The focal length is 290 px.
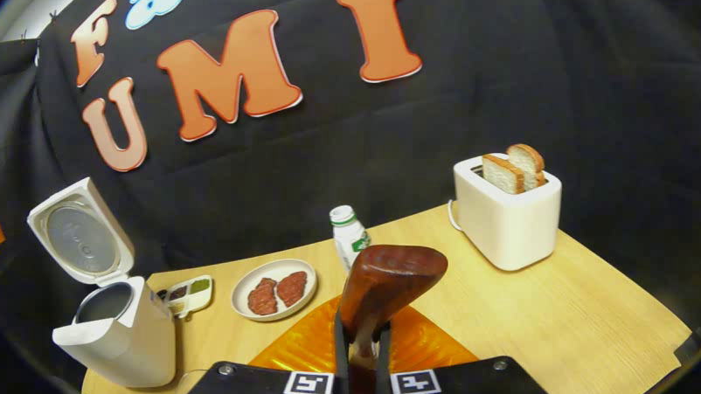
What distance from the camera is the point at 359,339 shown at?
10.8cm

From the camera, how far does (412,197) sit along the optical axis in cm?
78.1

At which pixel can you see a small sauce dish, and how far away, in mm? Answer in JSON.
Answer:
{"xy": [188, 293], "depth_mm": 624}

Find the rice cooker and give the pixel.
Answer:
(122, 341)

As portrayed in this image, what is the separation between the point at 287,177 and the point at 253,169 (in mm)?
96

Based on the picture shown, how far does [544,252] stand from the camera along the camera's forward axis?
38.9 centimetres

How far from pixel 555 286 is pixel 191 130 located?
2.990ft

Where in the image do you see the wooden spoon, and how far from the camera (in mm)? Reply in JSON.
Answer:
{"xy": [392, 276], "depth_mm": 81}

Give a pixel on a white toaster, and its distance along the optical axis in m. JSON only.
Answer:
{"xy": [507, 214], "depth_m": 0.364}

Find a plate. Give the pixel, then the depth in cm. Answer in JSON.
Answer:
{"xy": [274, 289], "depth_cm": 57.6}

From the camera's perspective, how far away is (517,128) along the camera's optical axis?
69.4cm

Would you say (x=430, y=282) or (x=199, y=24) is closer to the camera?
(x=430, y=282)

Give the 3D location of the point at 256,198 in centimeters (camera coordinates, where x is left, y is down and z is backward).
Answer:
(26.7, 0.9, -77.1)

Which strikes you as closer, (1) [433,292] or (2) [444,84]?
(1) [433,292]

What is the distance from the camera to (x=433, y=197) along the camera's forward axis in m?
0.78

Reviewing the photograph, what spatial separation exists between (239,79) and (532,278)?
2.648 feet

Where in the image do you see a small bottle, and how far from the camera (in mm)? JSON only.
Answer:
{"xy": [348, 234], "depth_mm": 437}

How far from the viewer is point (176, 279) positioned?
748 millimetres

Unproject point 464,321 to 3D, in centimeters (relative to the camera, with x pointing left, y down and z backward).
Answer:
(-17.1, 22.0, -36.7)

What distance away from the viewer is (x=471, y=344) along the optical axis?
1.049 feet

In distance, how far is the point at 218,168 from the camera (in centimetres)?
72.6

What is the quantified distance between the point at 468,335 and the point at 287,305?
33.7 cm

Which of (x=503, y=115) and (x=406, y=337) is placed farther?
(x=503, y=115)
